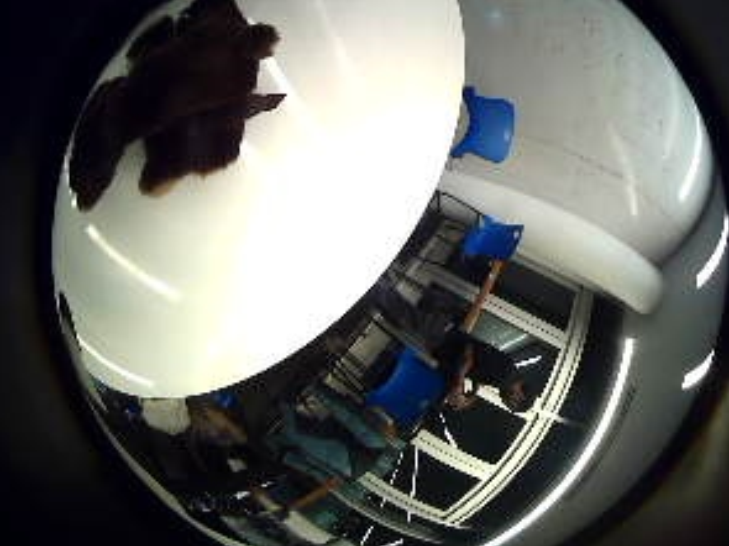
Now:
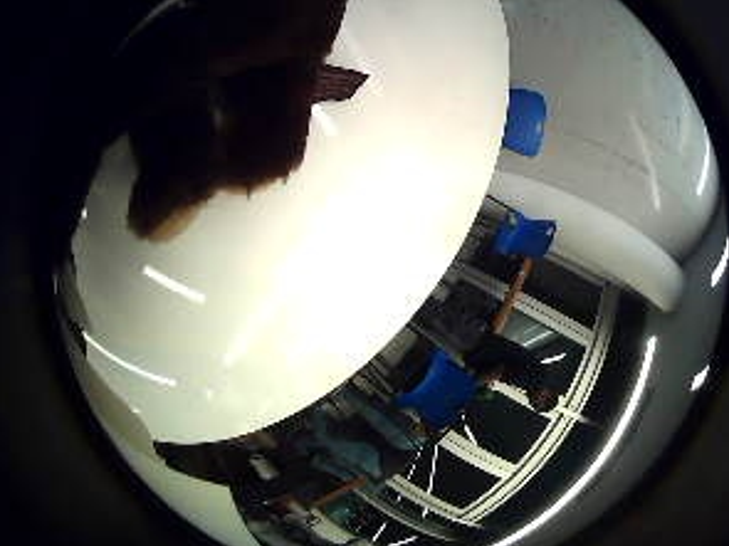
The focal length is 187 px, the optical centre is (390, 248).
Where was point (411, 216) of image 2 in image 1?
[338, 201]
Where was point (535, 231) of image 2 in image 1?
[502, 233]
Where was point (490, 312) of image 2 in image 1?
[461, 313]
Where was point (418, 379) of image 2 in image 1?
[386, 376]
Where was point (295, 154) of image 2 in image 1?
[233, 147]
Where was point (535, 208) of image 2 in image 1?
[504, 213]
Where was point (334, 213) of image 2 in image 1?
[265, 192]
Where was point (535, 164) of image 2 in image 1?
[503, 170]
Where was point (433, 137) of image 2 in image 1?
[357, 136]
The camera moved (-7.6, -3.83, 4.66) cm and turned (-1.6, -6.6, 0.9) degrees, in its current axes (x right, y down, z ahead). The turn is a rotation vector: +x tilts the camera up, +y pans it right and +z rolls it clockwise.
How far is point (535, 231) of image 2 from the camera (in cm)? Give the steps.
Same point in image 1: (502, 233)
Lens distortion: too large to triangulate
Depth by eye ≈ 128.7 cm
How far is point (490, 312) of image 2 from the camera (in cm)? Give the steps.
Same point in image 1: (461, 313)
Lens distortion: too large to triangulate
Depth by eye ≈ 247.8 cm
